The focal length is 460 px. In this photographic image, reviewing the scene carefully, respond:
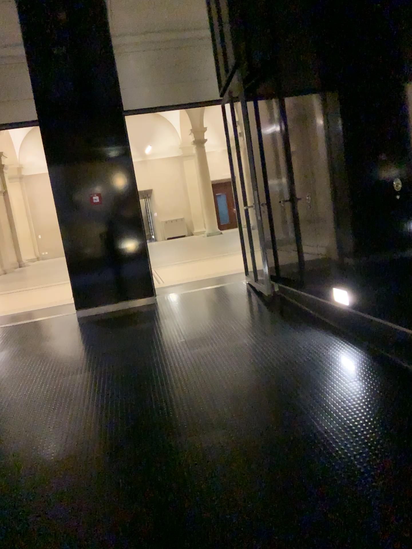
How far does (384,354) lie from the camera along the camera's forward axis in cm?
348

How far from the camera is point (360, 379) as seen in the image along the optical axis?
313cm

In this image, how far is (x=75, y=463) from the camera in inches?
102

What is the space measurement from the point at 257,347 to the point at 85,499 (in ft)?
6.32

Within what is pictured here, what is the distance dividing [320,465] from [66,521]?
123cm

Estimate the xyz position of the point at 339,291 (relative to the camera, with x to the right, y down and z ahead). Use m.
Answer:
(1.17, 0.20, 3.97)

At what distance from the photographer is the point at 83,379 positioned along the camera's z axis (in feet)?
12.1

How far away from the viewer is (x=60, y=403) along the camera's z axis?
3314 millimetres

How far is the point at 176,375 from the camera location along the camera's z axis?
3.54 metres

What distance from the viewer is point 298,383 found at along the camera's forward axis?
3115 millimetres

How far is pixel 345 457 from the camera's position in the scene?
7.45 feet

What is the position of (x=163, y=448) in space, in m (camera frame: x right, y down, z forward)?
(-0.24, 1.02, 2.59)

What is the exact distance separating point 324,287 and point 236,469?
2.16 metres

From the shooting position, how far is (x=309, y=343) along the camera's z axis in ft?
12.4

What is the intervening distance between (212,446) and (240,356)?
47.0 inches

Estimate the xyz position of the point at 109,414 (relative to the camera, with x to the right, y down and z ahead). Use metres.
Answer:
(-0.65, 0.99, 3.11)
